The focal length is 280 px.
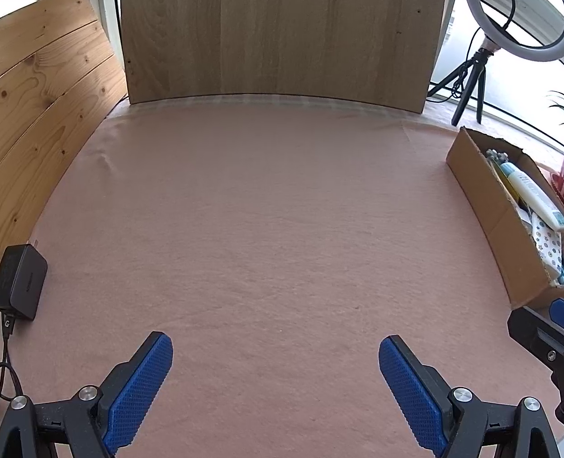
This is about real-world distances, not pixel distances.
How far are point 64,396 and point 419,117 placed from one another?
64.5 centimetres

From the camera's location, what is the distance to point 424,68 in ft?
1.335

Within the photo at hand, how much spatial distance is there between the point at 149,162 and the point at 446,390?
354 mm

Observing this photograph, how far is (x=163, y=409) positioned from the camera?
152 mm

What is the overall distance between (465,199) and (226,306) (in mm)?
328

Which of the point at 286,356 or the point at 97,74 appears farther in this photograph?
the point at 97,74

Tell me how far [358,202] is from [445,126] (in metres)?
0.346

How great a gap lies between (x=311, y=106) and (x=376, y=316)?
1.127 feet

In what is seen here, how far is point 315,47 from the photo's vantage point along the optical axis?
0.390m

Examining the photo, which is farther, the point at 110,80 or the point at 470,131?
the point at 110,80

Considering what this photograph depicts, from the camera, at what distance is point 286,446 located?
5.70 inches

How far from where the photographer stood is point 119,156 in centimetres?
31.9

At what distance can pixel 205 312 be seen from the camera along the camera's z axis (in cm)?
20.3

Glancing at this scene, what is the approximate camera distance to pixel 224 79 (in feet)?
1.374

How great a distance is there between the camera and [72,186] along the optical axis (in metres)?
0.281

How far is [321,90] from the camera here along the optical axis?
443mm

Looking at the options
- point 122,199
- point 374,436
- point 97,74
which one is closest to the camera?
point 374,436

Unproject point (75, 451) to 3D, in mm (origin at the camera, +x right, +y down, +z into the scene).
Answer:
(-49, 51, 35)

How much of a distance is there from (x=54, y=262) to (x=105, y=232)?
0.223 feet

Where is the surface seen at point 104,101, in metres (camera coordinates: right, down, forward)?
(-0.312, -0.237, 0.387)

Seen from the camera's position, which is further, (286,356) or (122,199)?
(122,199)

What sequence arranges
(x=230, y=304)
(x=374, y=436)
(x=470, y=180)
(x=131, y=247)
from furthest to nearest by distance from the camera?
(x=470, y=180)
(x=131, y=247)
(x=230, y=304)
(x=374, y=436)

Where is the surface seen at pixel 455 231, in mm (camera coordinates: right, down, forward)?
(200, -2, 278)
